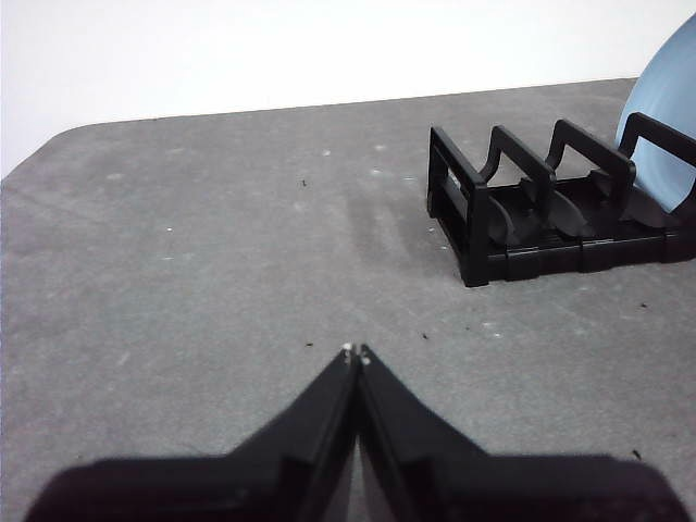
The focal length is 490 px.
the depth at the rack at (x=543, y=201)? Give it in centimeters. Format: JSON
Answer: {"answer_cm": 33.8}
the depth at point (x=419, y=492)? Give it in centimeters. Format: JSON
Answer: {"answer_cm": 6.1}
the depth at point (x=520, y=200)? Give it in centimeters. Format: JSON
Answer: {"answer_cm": 40.9}
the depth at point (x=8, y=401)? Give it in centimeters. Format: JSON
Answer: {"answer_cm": 28.2}
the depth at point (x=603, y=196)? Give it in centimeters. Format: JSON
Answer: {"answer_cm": 40.5}
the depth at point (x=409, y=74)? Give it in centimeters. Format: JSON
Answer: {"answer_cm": 76.2}
